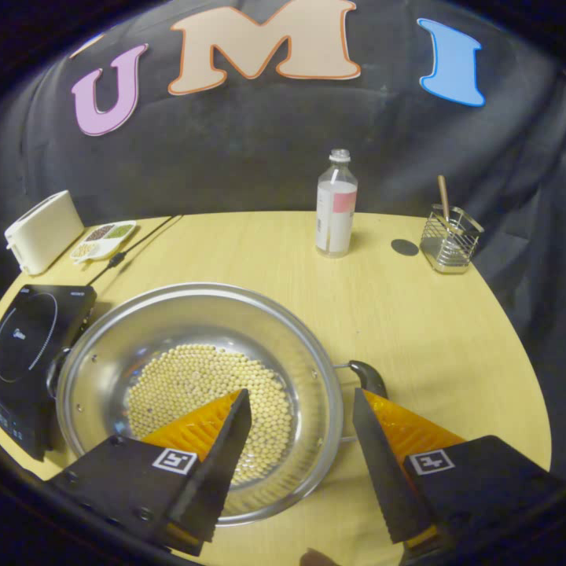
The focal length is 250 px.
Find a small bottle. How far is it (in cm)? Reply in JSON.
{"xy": [338, 183], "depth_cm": 31.8}
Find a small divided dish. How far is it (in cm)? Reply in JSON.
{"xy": [107, 237], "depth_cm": 45.7}
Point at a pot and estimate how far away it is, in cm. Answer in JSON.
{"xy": [191, 313], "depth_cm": 25.1}
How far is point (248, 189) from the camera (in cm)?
49.4
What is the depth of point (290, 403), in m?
0.227
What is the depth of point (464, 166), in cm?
39.7
